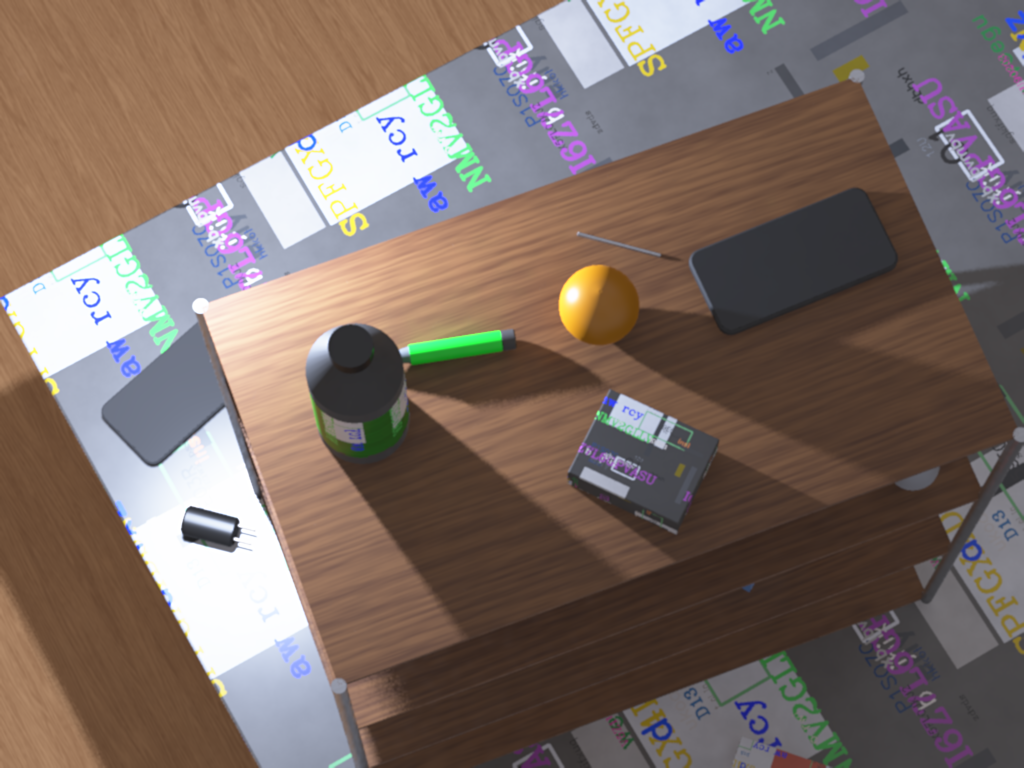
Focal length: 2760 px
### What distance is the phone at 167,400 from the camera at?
2.45 m

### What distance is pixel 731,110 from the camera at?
2.55 m

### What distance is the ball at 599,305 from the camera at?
1.93 m

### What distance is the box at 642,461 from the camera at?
1.92 m

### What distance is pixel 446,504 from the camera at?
1.94 m

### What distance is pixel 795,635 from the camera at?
2.39 m

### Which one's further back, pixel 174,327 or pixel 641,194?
pixel 174,327

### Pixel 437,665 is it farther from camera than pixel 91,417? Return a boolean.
false

